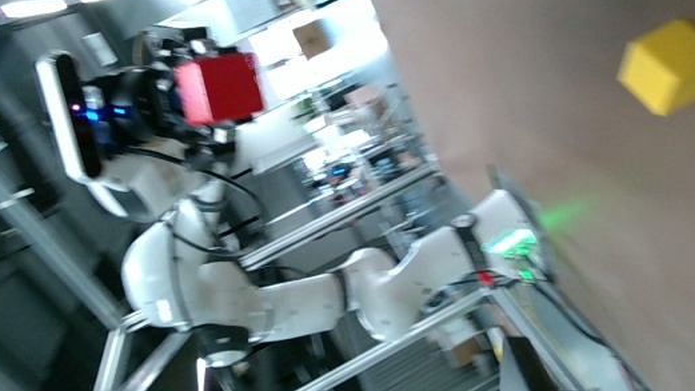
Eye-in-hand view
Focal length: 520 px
If I draw an arrow from the yellow cube at 675,63 to the gripper, does it point right or left?

left

Of the red block at 219,87 or the yellow cube at 675,63, which one would someone be wrong to call the one on the right in this photo?

the red block

Would shoving the red block at 219,87 rightward bring it closer to the middle of the picture?

yes

